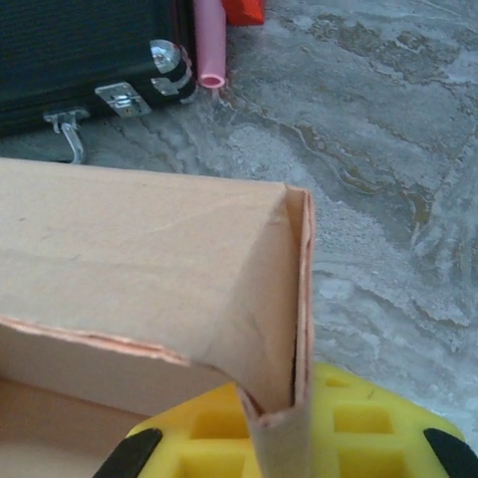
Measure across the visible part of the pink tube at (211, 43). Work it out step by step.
Actual span ≈ 2.3 cm
Edges: (197, 44), (225, 43)
Apparent span = sqrt((225 - 197)^2 + (44 - 43)^2) = 28 px
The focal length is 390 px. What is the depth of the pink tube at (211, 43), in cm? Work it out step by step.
Distance from the camera = focal length * actual span / apparent span = 390 * 2.3 / 28 = 32.0 cm
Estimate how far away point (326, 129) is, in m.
0.306
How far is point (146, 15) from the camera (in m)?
0.269
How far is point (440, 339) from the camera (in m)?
0.267
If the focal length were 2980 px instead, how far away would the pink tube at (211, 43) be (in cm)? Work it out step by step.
Distance from the camera = focal length * actual span / apparent span = 2980 * 2.3 / 28 = 244.8 cm
